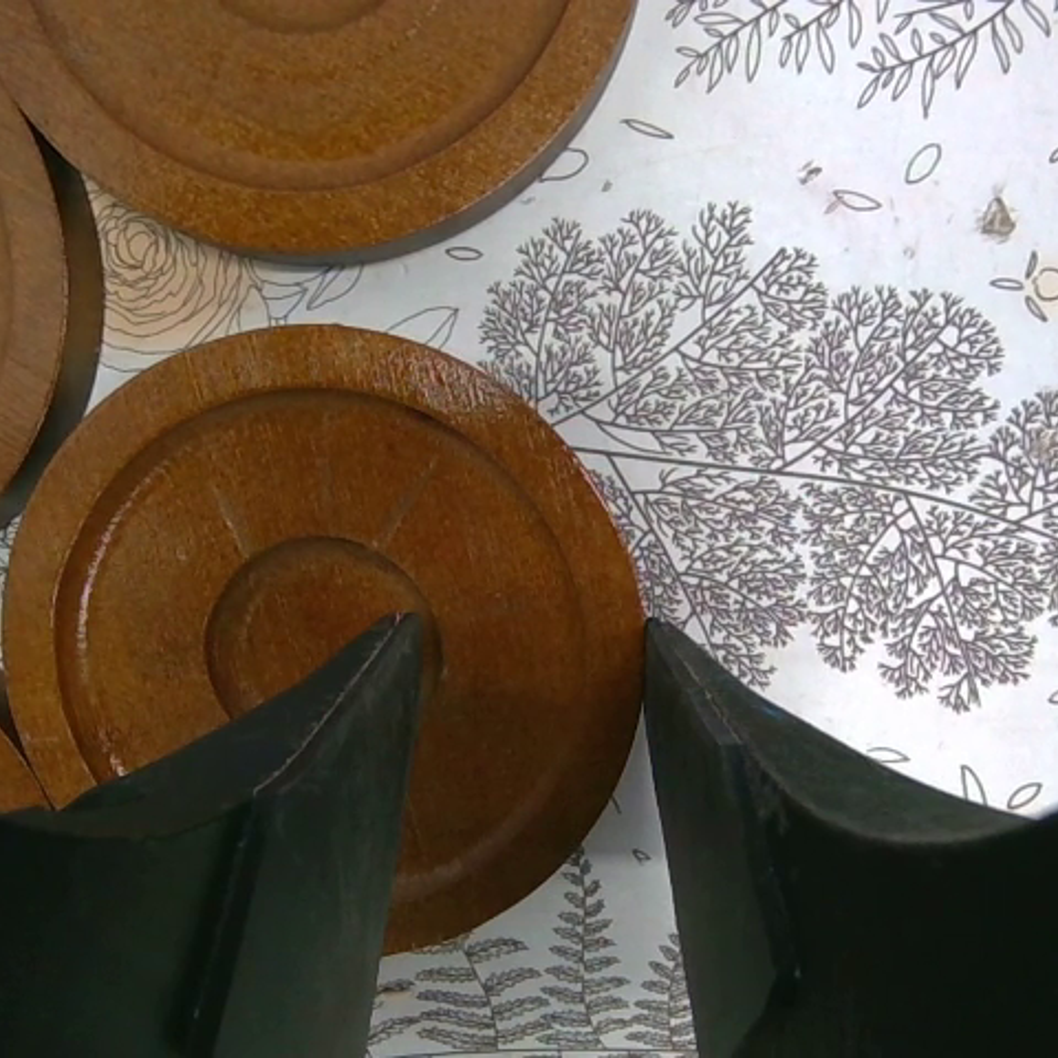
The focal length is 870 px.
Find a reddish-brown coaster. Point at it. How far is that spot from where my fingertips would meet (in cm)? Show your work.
Where the fingertips would meet: at (530, 641), depth ≈ 14.9 cm
Reddish-brown coaster: at (274, 126), depth ≈ 13.6 cm
Ahead = object depth - fingertip depth = 13.6 - 14.9 = -1.3 cm
Right of the fingertips ≈ -4.1 cm
Down from the fingertips ≈ -8.3 cm
Distance = √(ahead² + right² + down²) = √((-1.3)² + (-4.1)² + (-8.3)²) = 9.3 cm
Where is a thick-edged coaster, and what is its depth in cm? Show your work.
Pixel: (287, 486)
Edges: (41, 488), (629, 744)
Apparent size = √((629 - 41)² + (744 - 488)²) = 641 px
True size ≈ 10.7 cm
Distance from the camera = focal length × true size / apparent size = 870 × 10.7 / 641 = 14.5 cm
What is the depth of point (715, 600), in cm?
15.2
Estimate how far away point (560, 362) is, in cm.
14.8
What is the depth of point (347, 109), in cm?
13.6
